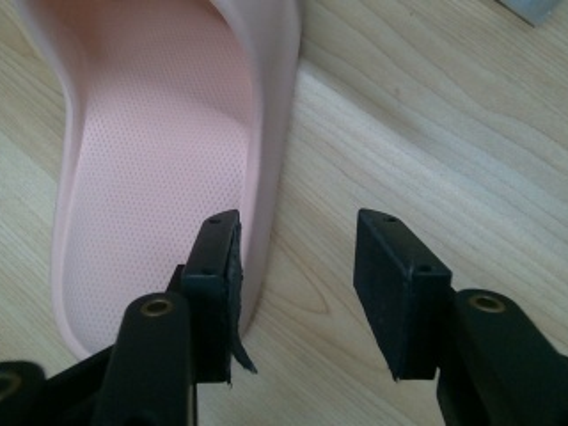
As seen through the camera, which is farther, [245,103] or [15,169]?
[15,169]

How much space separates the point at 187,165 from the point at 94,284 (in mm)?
59

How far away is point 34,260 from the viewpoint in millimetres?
178

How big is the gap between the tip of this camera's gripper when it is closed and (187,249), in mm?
56

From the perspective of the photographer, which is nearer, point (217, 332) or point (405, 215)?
point (217, 332)

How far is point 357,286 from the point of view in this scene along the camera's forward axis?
0.368ft

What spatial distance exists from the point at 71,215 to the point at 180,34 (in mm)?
93

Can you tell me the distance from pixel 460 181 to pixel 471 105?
0.124 ft

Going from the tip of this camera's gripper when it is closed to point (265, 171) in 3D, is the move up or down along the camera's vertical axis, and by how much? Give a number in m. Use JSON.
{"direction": "up", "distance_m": 0.024}

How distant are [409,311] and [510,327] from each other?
17 mm

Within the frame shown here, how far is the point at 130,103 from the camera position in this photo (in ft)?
0.52

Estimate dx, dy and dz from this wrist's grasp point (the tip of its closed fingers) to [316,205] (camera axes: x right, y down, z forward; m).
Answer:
(0.011, -0.010, 0.067)

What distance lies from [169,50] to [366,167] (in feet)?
0.34

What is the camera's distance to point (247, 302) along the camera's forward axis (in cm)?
16.4

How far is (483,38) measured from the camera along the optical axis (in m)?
0.19

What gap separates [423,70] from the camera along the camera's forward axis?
0.619 ft

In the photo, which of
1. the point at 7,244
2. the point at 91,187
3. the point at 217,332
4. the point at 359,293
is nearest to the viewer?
the point at 217,332

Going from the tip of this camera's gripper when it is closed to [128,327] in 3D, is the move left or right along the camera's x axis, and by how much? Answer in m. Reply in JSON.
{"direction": "left", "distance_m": 0.031}

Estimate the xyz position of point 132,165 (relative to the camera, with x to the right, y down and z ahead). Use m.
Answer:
(-0.062, -0.019, 0.154)

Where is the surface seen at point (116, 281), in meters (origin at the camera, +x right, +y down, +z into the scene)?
(-0.066, 0.027, 0.148)

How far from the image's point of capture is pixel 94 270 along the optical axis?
5.86 inches

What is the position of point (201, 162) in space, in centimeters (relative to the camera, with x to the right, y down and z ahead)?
(-3.4, -2.0, 15.5)

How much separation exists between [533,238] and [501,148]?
4.4 cm

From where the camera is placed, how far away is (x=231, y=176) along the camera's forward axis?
6.06 inches

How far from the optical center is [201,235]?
0.305 feet

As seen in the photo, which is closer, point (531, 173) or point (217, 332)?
point (217, 332)

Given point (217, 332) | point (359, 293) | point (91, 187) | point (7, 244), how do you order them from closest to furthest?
point (217, 332) → point (359, 293) → point (91, 187) → point (7, 244)
